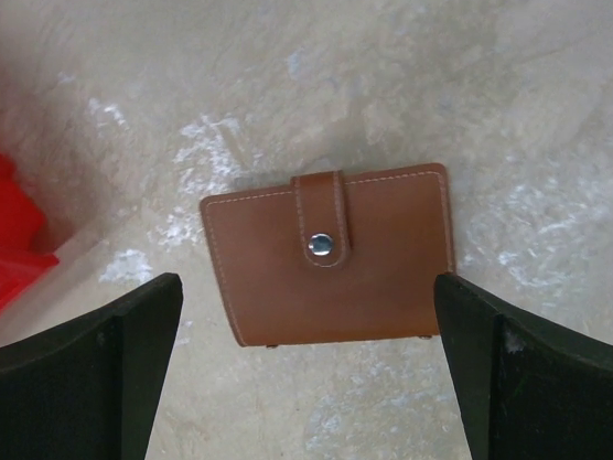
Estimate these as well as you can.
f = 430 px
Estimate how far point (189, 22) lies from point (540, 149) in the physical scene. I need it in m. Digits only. 0.156
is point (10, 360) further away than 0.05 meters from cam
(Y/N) Y
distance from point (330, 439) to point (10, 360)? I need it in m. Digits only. 0.197
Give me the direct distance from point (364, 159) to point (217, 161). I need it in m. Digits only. 0.067
